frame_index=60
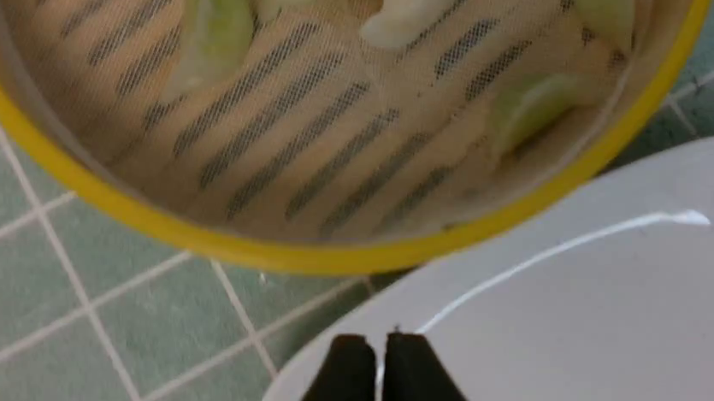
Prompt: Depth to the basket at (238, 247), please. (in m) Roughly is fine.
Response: Roughly 0.22 m from the viewpoint.

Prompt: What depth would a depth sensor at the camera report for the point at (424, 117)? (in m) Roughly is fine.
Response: About 0.27 m.

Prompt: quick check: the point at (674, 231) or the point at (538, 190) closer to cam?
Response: The point at (538, 190) is nearer the lens.

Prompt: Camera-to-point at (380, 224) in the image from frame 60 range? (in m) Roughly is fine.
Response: Somewhere near 0.26 m.

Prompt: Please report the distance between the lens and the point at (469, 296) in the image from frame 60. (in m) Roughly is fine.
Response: It's about 0.28 m away.

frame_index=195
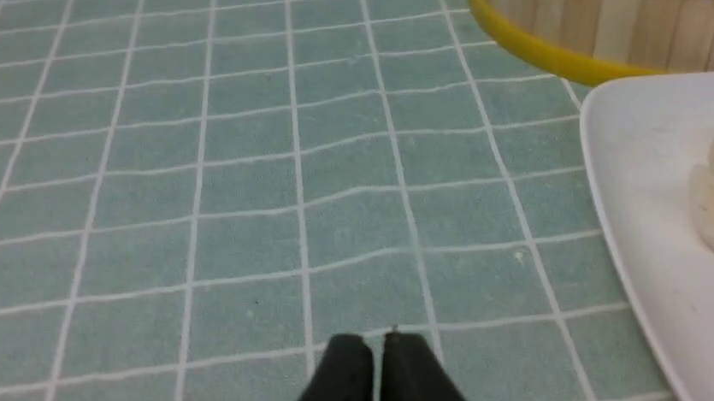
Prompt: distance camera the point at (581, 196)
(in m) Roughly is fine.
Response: I'd estimate 0.34 m.

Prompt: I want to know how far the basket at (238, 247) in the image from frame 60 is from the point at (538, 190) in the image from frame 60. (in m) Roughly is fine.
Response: 0.09 m or so.

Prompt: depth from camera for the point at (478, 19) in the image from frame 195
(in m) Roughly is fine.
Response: The point at (478, 19) in the image from frame 195 sits about 0.45 m away.

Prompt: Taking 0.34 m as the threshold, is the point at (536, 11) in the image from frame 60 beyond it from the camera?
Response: nope

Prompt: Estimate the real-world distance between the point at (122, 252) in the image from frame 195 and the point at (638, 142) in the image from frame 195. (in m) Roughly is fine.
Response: 0.23 m or so.

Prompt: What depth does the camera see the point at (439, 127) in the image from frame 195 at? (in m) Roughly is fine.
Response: Estimated at 0.38 m.

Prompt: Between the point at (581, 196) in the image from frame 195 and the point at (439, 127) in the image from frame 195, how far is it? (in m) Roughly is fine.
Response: It's about 0.08 m.

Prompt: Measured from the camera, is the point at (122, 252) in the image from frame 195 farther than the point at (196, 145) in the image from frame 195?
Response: nope

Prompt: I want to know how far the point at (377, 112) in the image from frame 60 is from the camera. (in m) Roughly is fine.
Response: Close to 0.27 m.

